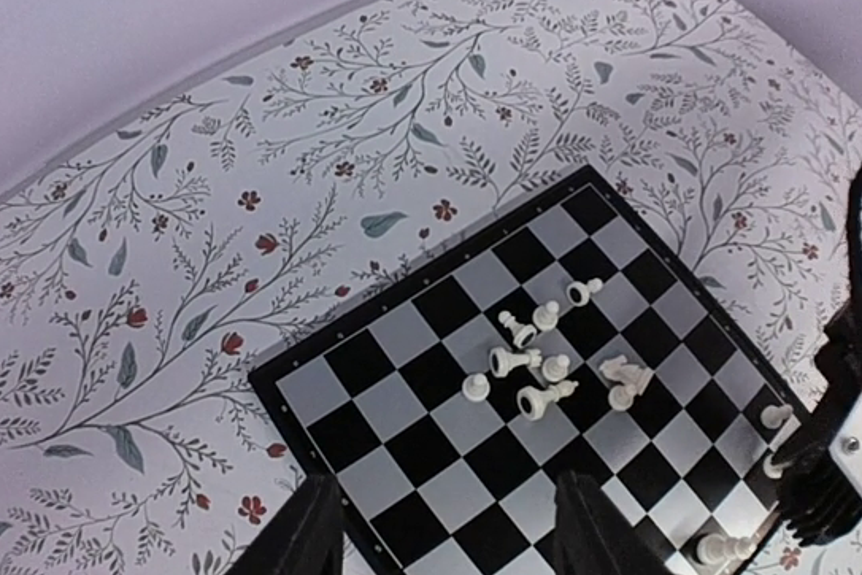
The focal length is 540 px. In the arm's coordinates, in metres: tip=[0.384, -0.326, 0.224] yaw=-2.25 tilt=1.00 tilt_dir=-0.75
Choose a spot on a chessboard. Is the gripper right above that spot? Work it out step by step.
Chessboard: at (446, 475)
Where the gripper would land: (416, 515)
Gap right in the image ~ 0.017 m
Gap up in the image ~ 0.023 m
Image right, in the arm's axes = (cos(yaw), sin(yaw)) = (cos(-2.25), sin(-2.25)) = (-0.628, -0.778)
Image up, in the arm's axes = (-sin(yaw), cos(yaw)) = (0.778, -0.628)
Move = gap right * image right + gap up * image up = 0.017 * (-0.628, -0.778) + 0.023 * (0.778, -0.628) = (0.007, -0.028) m
New position = tip + move = (0.384, -0.326) + (0.007, -0.028) = (0.391, -0.354) m
Length of the move = sqrt(0.007**2 + (-0.028)**2) = 0.029 m
Lined up (within 0.02 m)? 0.029 >= 0.02, so no
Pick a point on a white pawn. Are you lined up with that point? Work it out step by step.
White pawn: at (532, 399)
Where the gripper would land: (416, 515)
Gap right in the image ~ 0.063 m
Gap up in the image ~ 0.062 m
Image right, in the arm's axes = (cos(yaw), sin(yaw)) = (cos(-2.25), sin(-2.25)) = (-0.628, -0.778)
Image up, in the arm's axes = (-sin(yaw), cos(yaw)) = (0.778, -0.628)
Move = gap right * image right + gap up * image up = 0.063 * (-0.628, -0.778) + 0.062 * (0.778, -0.628) = (0.009, -0.088) m
New position = tip + move = (0.384, -0.326) + (0.009, -0.088) = (0.393, -0.414) m
Length of the move = sqrt(0.009**2 + (-0.088)**2) = 0.088 m
Lined up (within 0.02 m)? 0.088 >= 0.02, so no
